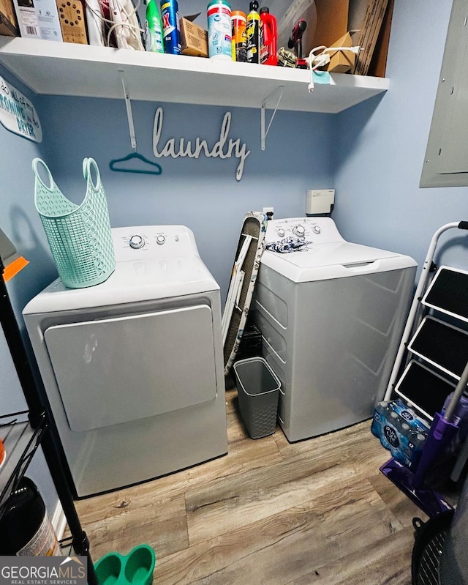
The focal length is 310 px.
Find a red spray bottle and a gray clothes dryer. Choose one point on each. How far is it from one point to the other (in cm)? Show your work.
Red spray bottle: pixel (268, 38), depth ≈ 141.1 cm
Gray clothes dryer: pixel (135, 362), depth ≈ 113.4 cm
Gap in the image plane ≈ 150.7 cm
Depth gap = 141.1 - 113.4 = 27.7 cm
Distance = √(gap in the image plane² + depth gap²) = √(150.7² + 27.7²) = 153.2 cm
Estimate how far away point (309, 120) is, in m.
1.849
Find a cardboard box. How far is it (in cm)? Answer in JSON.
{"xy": [193, 37], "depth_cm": 127.3}
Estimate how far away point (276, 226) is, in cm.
172.2
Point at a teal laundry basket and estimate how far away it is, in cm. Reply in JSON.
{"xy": [76, 228], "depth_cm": 101.7}
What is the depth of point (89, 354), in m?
1.084
